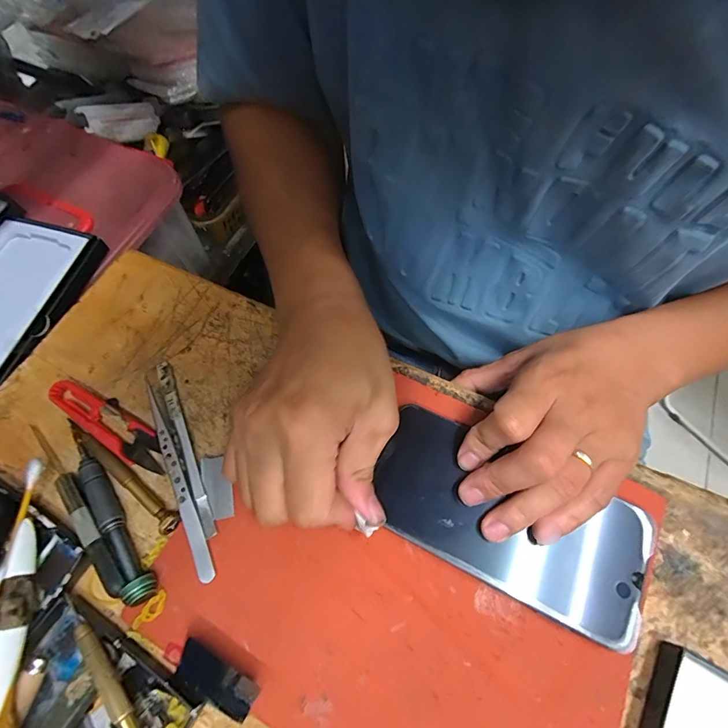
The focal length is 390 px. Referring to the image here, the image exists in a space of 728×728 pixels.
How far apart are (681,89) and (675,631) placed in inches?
10.76

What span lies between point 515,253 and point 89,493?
32.7cm

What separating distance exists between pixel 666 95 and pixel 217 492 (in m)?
0.312

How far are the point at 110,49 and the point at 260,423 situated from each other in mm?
526

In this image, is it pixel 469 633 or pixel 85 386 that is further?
pixel 85 386

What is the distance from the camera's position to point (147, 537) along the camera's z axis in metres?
0.240

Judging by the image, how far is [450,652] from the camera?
21.0cm

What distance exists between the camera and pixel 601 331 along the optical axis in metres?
0.262

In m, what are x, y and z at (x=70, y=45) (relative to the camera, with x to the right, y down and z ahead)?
(-0.351, -0.381, 0.468)

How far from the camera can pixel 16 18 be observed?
427 millimetres

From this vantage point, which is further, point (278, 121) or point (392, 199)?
point (278, 121)

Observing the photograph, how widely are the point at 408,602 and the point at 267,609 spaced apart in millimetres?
79

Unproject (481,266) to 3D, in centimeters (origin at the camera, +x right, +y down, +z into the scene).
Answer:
(9.1, -7.6, 30.4)

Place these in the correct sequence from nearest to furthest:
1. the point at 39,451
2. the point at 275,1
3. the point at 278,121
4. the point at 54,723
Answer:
the point at 54,723, the point at 275,1, the point at 39,451, the point at 278,121

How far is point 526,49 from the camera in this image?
0.595 ft

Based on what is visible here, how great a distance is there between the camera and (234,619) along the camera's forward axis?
21.6 cm

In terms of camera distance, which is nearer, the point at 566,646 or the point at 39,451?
the point at 566,646

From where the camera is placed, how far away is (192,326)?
0.301m

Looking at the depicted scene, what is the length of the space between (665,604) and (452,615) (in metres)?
0.121

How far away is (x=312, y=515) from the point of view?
0.609 feet

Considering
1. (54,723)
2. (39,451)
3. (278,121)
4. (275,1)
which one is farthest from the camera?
(278,121)

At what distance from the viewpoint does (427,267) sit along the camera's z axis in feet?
0.974

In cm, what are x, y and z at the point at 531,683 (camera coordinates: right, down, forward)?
(8.6, 16.5, 20.2)
